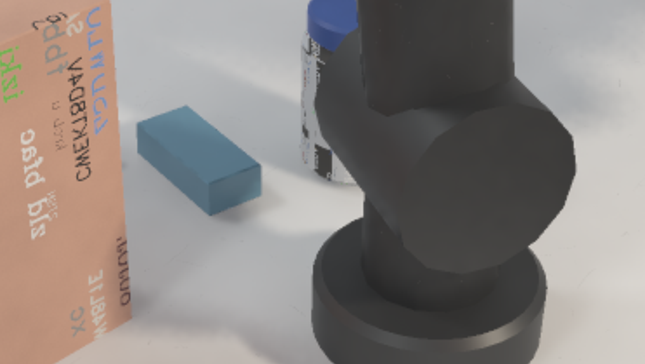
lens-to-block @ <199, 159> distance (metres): 0.757
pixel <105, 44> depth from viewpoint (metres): 0.594
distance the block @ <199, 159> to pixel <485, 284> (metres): 0.188
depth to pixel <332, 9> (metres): 0.739
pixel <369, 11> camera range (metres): 0.566
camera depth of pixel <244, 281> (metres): 0.707
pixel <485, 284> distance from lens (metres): 0.642
